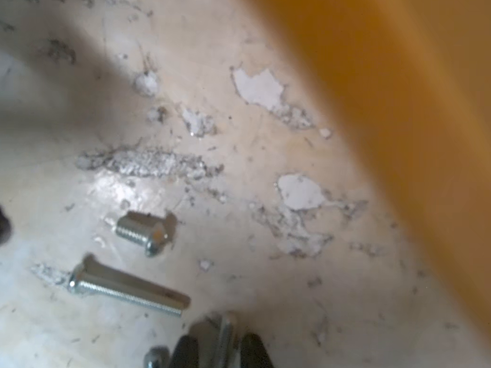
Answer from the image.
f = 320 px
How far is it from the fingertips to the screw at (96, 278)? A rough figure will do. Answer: Close to 0.04 m.
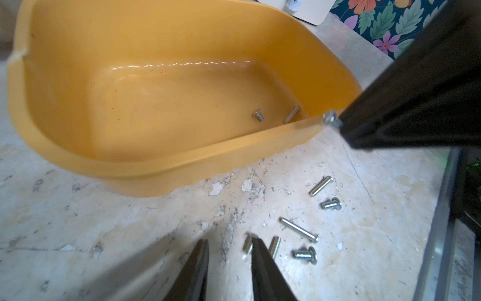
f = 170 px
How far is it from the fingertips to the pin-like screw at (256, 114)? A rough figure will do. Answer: Close to 0.13 m.
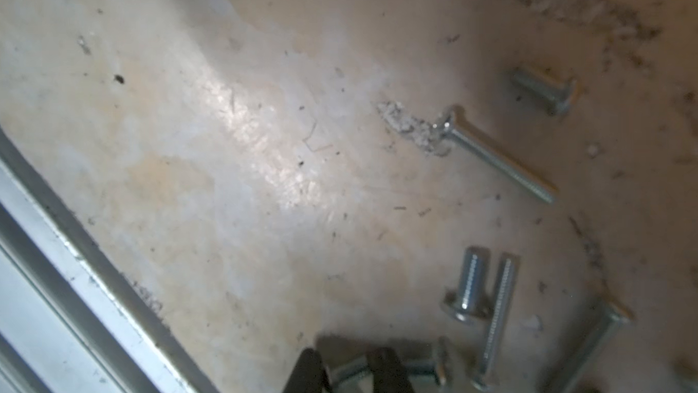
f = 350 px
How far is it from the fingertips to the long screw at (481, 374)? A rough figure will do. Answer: Close to 0.04 m.
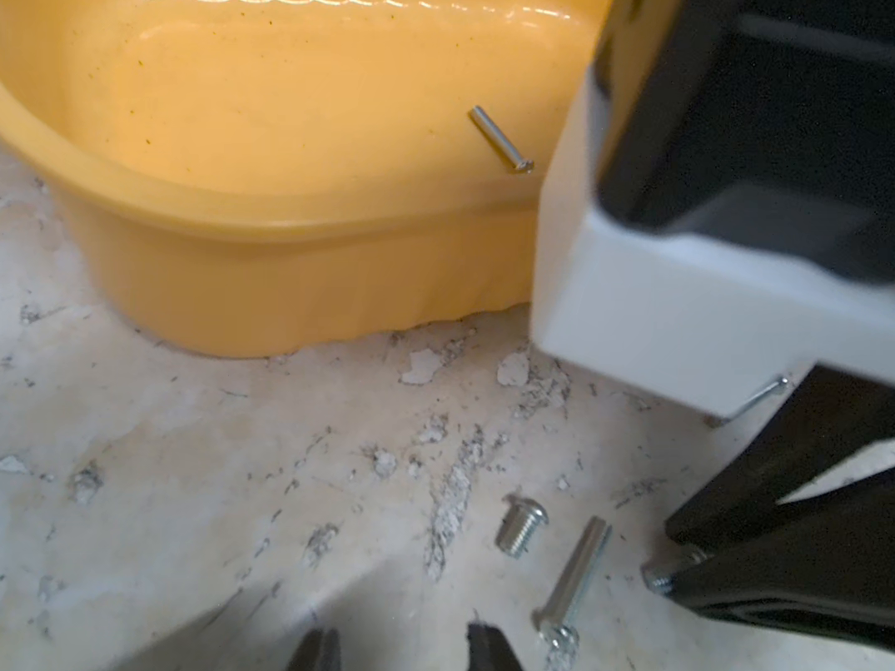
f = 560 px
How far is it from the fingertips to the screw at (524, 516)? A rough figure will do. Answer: Close to 0.05 m.
